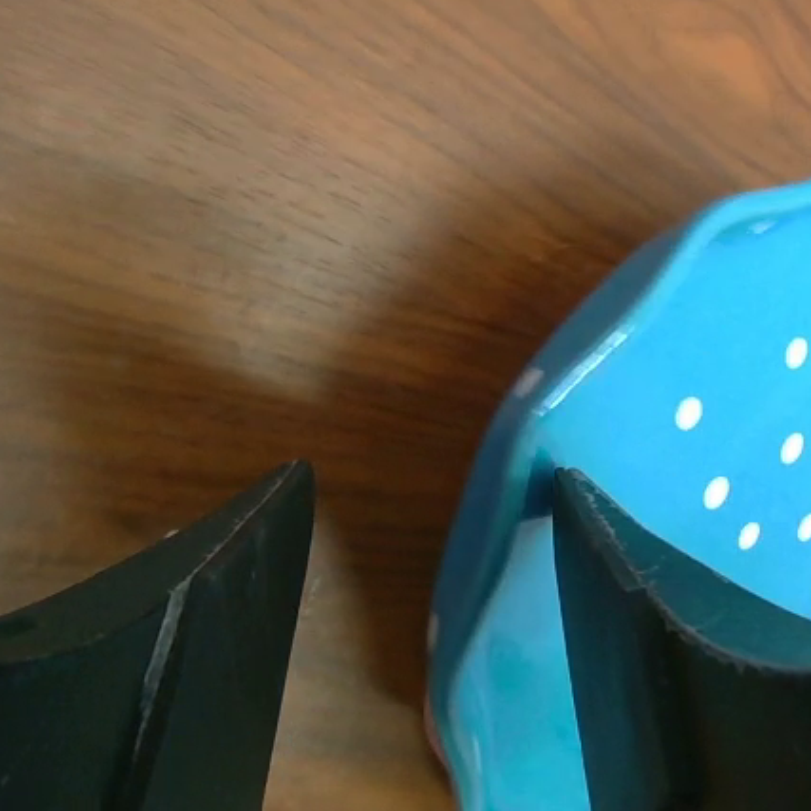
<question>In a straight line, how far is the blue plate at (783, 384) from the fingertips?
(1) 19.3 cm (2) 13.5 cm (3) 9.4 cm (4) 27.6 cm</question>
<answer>(3)</answer>
